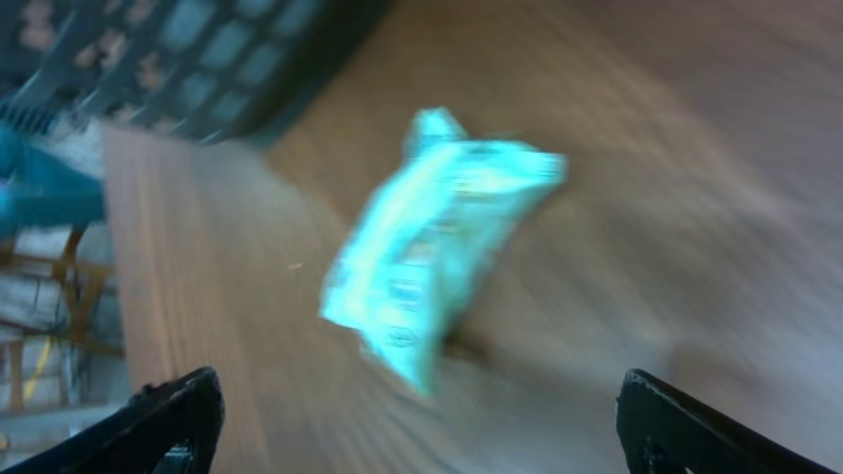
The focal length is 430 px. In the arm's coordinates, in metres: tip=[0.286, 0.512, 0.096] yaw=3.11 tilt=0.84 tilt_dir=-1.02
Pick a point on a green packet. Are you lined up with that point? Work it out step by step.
Green packet: at (443, 212)
Where the gripper would land, going straight down: (544, 367)
Error right in the image ≈ -0.024 m
Error up in the image ≈ 0.060 m
Image right, in the arm's axes = (cos(yaw), sin(yaw)) = (cos(3.11), sin(3.11)) = (-1.000, 0.032)
Image up, in the arm's axes = (-sin(yaw), cos(yaw)) = (-0.032, -1.000)
Move = error right × image right + error up × image up = -0.024 × (-1.000, 0.032) + 0.060 × (-0.032, -1.000) = (0.022, -0.061) m
Target = tip + move = (0.286, 0.512) + (0.022, -0.061) = (0.308, 0.451) m
Length of the move = √(0.022² + (-0.061)²) = 0.065 m
Lined up (within 0.02 m)? 0.065 ≥ 0.02, so no
